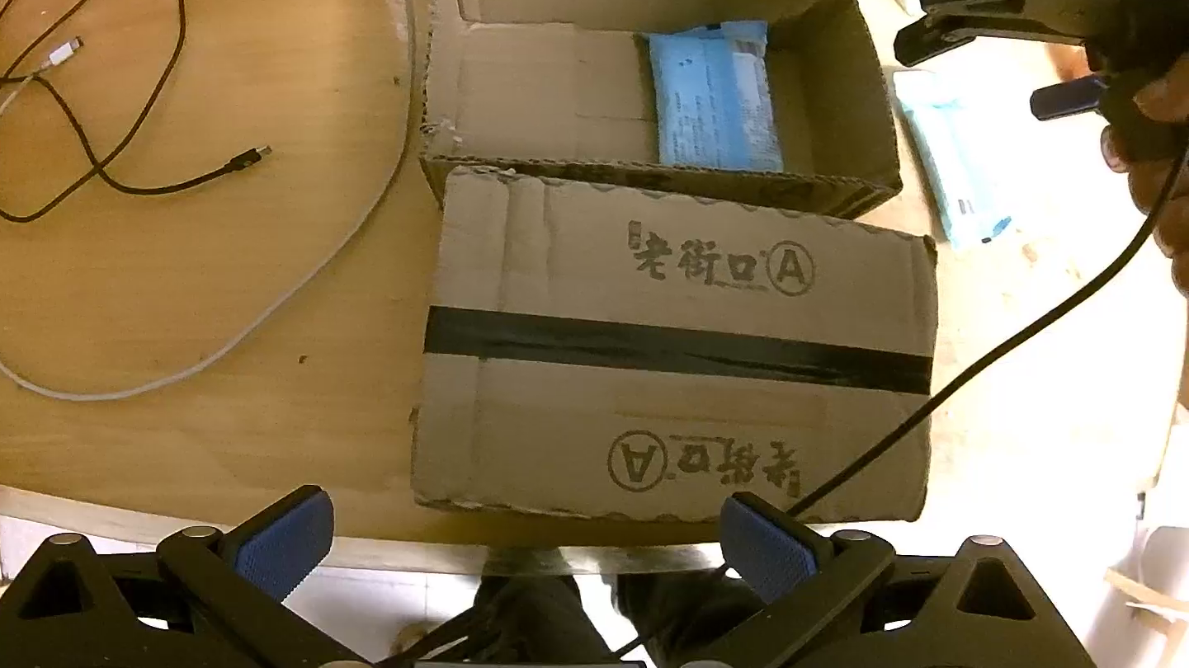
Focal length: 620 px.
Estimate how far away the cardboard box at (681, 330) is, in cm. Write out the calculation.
Physical span ≈ 12.7 cm
Opposite edges: (656, 519), (699, 199)
Span in the image = √((699 - 656)² + (519 - 199)²) = 323 px
Depth = focal length · physical span / span in the image = 620 · 12.7 / 323 = 24.4 cm
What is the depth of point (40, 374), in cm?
30.1
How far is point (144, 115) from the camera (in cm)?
31.5
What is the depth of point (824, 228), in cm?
23.6
